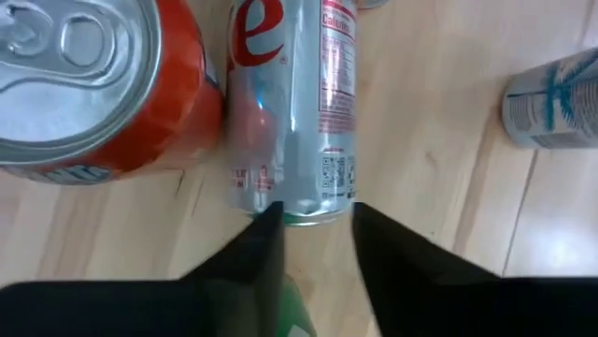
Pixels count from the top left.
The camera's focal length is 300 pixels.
Relative to the camera, the silver Diet Coke can at (299, 111) sits at a depth of 126 millimetres.
From the silver Diet Coke can at (299, 111) to the spot at pixel (194, 89) it is 53 millimetres.
The image puts the spot at pixel (135, 160) at a depth of 77 millimetres.
Depth-wise, of the spot at pixel (270, 270) and the spot at pixel (540, 112), the nearer is the spot at pixel (270, 270).
From the viewpoint of this photo, the spot at pixel (35, 213) is 170 millimetres away.
The spot at pixel (194, 89) and the spot at pixel (373, 199) differ in depth, and the closer of them is the spot at pixel (194, 89).
The depth of the spot at pixel (406, 66) is 200 millimetres.
